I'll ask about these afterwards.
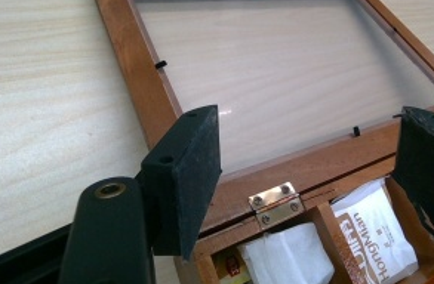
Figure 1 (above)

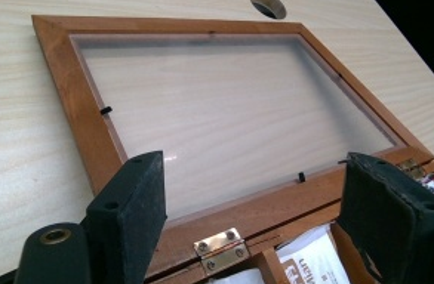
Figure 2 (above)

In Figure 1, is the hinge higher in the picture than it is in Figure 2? yes
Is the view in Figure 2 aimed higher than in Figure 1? yes
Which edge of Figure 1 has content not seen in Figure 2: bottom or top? bottom
